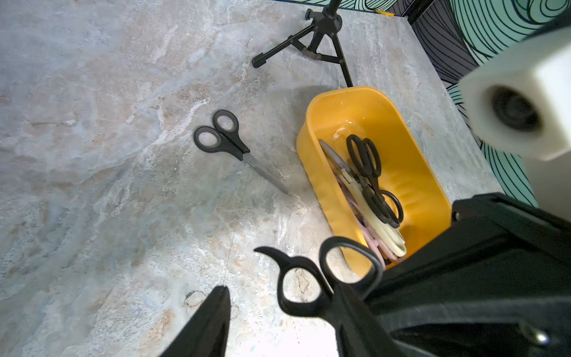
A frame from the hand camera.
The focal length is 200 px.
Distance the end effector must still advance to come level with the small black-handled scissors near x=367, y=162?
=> About 21.7 cm
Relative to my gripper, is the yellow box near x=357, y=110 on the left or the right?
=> Right
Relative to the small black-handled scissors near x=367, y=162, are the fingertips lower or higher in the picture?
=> Lower
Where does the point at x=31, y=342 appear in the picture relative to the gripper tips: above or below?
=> Below
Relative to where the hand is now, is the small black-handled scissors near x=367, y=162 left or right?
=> Right
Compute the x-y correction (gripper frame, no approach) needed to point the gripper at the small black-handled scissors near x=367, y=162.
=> Right: 12.9 cm; down: 2.3 cm
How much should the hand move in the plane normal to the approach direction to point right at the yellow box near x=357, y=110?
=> Right: 12.1 cm; up: 3.9 cm
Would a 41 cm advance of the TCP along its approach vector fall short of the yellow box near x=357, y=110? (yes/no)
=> No
